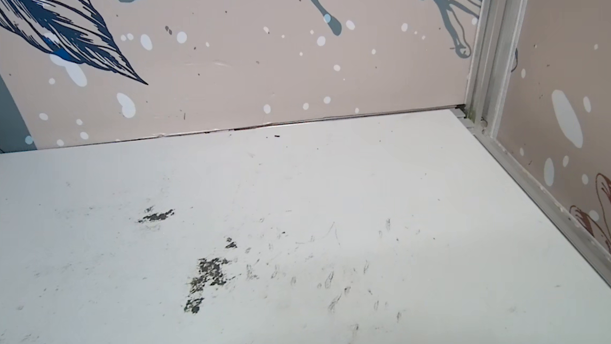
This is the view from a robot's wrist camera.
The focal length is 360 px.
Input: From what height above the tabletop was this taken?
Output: 8.0 inches
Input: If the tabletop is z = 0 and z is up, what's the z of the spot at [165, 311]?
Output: 0.0 inches
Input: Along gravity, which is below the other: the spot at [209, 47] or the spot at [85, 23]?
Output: the spot at [209, 47]
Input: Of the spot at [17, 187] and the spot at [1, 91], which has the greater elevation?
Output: the spot at [1, 91]
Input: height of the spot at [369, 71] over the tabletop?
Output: 1.5 inches
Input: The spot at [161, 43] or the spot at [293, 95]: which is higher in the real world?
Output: the spot at [161, 43]
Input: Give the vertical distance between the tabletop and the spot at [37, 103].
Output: 1.3 inches
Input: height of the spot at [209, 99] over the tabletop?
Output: 0.8 inches
